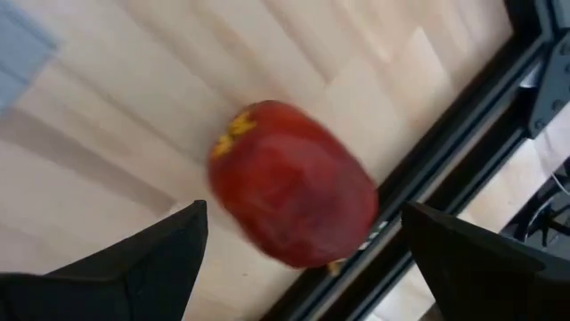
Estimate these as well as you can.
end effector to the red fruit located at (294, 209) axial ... 0.017 meters.
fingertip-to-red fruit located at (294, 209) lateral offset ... Left 0.006 meters.
